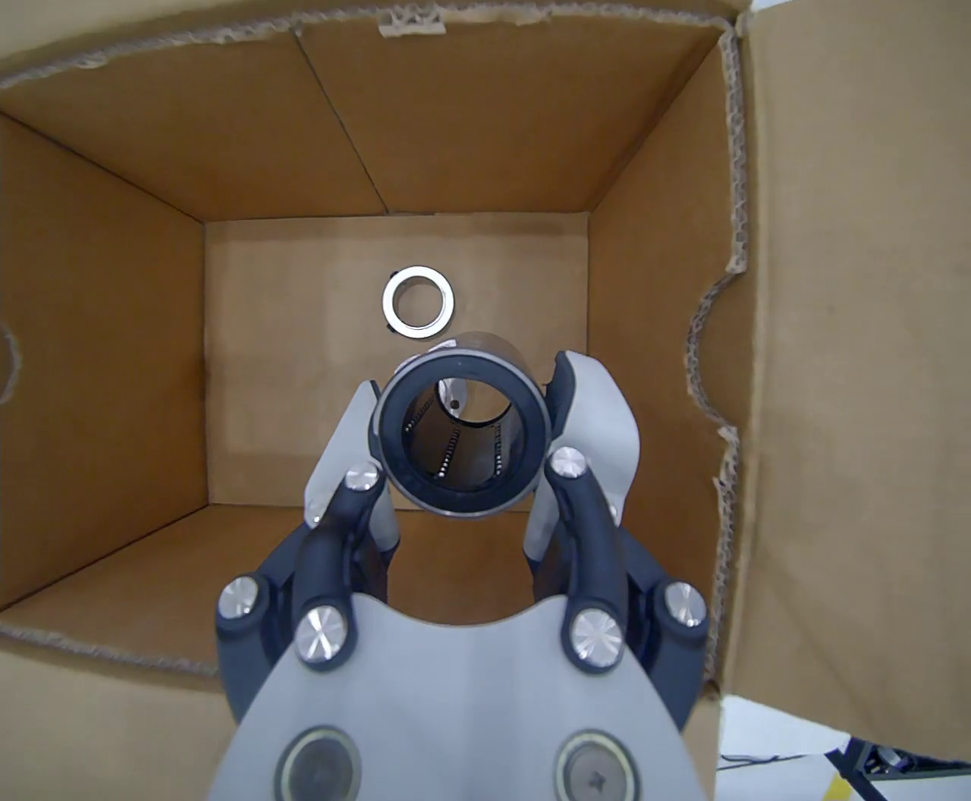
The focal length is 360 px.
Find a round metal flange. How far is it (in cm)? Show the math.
Pixel: (416, 332)
Edge pixels: (418, 265), (418, 338)
Apparent size = 338 - 265 = 73 px
True size ~ 5.1 cm
Depth = focal length * true size / apparent size = 360 * 5.1 / 73 = 25.2 cm
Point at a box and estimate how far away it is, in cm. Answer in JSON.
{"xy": [716, 201], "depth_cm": 11.8}
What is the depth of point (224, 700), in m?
0.117
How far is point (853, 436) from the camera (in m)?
0.092
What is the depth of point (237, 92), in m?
0.140
